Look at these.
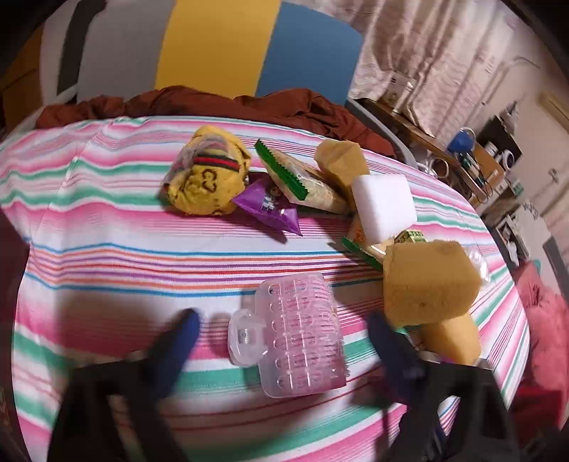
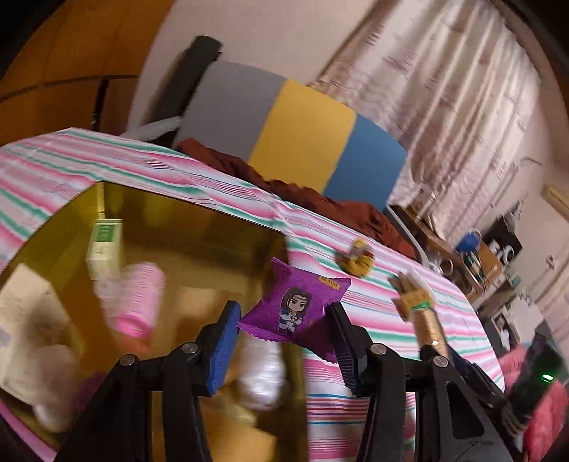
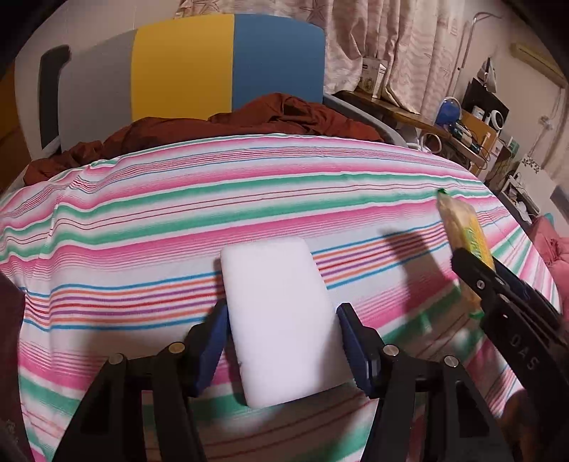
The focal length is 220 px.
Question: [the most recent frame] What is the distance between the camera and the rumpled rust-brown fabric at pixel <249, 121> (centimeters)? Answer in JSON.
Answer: {"estimate_cm": 38.1}

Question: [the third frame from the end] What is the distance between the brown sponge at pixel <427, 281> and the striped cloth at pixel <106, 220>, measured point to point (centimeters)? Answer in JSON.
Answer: {"estimate_cm": 22.8}

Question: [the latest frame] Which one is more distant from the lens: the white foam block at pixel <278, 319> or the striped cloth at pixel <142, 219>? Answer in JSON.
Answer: {"estimate": "striped cloth"}

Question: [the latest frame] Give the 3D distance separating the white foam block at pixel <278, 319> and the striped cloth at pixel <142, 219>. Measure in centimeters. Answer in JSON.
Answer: {"estimate_cm": 14.5}

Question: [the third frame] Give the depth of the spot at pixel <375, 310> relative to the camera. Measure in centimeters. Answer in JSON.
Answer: {"estimate_cm": 13.7}

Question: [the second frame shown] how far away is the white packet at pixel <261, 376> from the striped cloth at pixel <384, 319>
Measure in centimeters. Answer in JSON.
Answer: {"estimate_cm": 26.4}

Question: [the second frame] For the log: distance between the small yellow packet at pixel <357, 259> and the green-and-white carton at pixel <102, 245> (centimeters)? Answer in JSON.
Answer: {"estimate_cm": 37.6}

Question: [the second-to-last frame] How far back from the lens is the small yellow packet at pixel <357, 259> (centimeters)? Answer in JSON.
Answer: {"estimate_cm": 37.0}

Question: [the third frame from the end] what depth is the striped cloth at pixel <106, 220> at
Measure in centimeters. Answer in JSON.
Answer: {"estimate_cm": 12.3}

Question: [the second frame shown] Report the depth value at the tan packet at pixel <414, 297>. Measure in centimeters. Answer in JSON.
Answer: {"estimate_cm": 36.8}

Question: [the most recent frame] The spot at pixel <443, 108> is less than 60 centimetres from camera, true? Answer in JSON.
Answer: {"estimate": false}

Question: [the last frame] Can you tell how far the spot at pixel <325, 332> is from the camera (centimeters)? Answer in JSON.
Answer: {"estimate_cm": 10.5}

